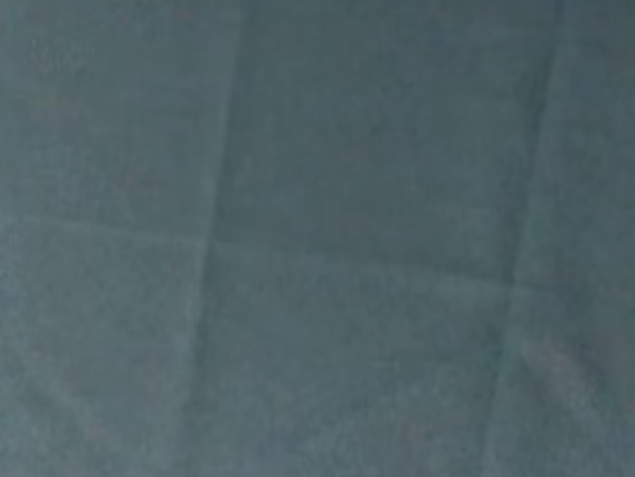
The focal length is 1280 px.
Between point (285, 258) and point (24, 361), how far is it? (in cm)
About 8.9 cm
depth from camera for point (591, 465)
(in cm)
About 38.0 cm
How far do you reckon point (193, 237) is from point (560, 7)? (in cm)
About 17.0 cm
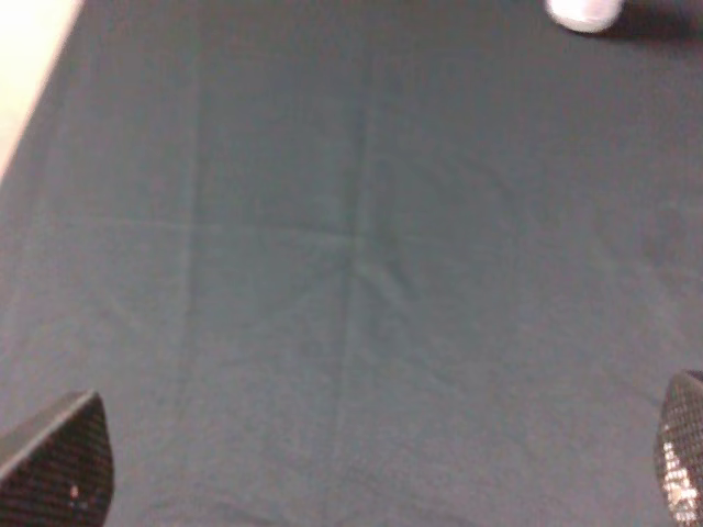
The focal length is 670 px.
Between point (118, 403) and point (116, 368), how far is it? (in cm)
About 2.0 cm
depth from camera for point (406, 508)
(in cm)
About 33.7 cm
How far do you reckon point (592, 434) is from point (525, 311)? (in cm)
About 7.7 cm
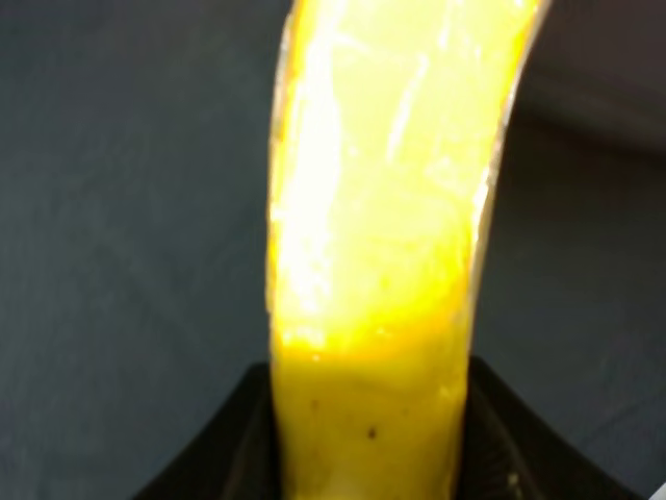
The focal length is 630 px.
Between point (591, 393) and point (196, 418), how far is it? (in cm)
About 19.2 cm
depth from camera for point (196, 418)
(in cm)
About 30.7 cm
How far do you reckon point (161, 136) is from point (131, 225)? (in cm)
About 4.2 cm
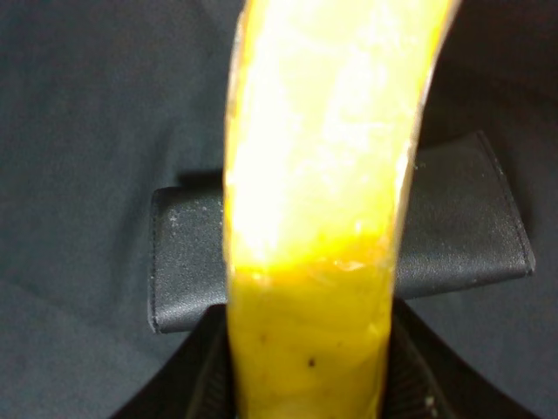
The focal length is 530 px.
Between point (47, 216) and point (98, 109), how far is it? (in cm)
About 6.6 cm
depth from camera for point (97, 315)
(in cm)
About 30.1 cm
How far do you reckon point (97, 315) is from point (434, 144)? (in cm)
About 20.4 cm
